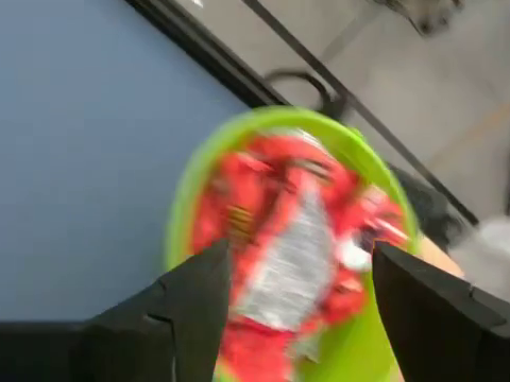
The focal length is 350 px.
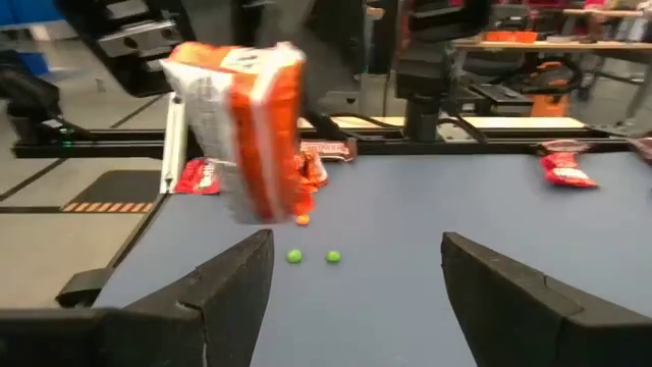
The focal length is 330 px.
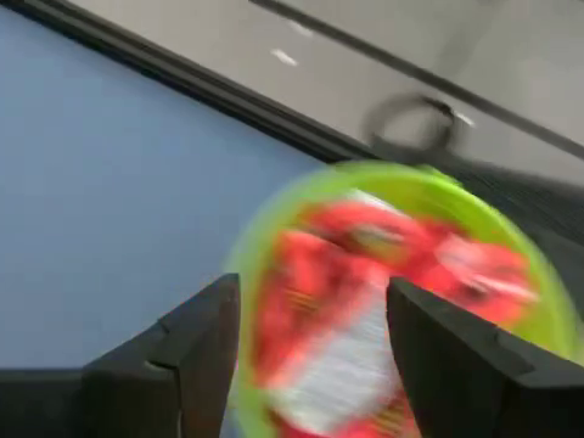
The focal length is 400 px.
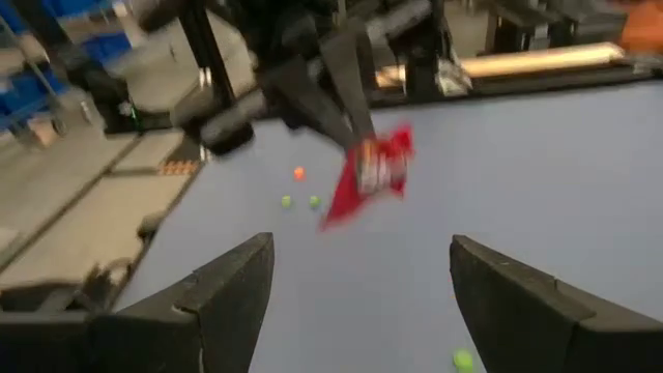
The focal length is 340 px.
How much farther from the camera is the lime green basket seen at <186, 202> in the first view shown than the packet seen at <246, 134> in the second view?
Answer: 2.6 inches
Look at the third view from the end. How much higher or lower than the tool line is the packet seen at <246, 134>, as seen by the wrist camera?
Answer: up by 1.6 inches
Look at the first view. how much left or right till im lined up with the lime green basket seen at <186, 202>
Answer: left by 1.8 inches
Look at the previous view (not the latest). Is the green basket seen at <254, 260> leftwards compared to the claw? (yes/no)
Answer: yes
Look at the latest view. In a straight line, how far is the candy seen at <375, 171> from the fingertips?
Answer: 3.0 inches
